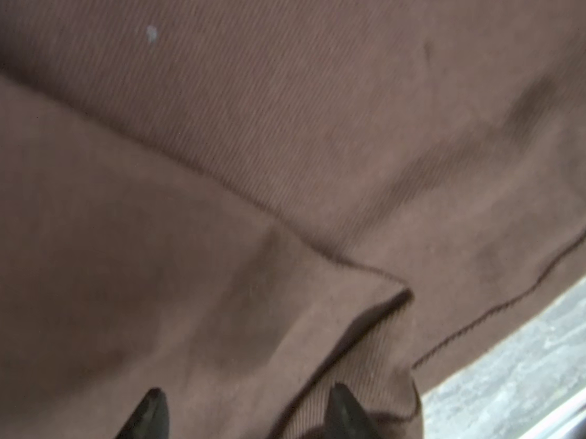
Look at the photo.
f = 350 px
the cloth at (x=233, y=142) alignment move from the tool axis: 0.002 metres left; 0.060 metres up.
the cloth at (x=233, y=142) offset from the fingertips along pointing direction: 0.030 metres.
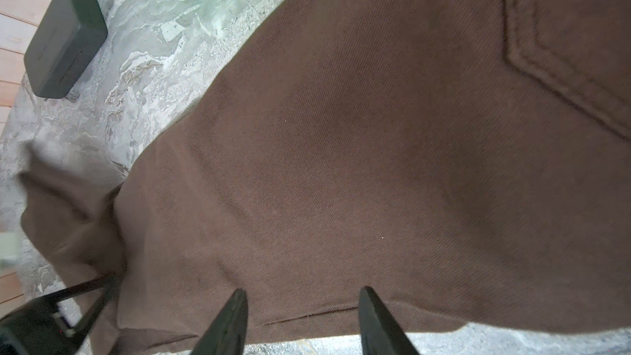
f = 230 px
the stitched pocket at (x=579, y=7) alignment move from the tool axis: 0.096 metres right; 0.097 metres up.
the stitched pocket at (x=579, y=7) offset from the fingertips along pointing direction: 0.032 metres.
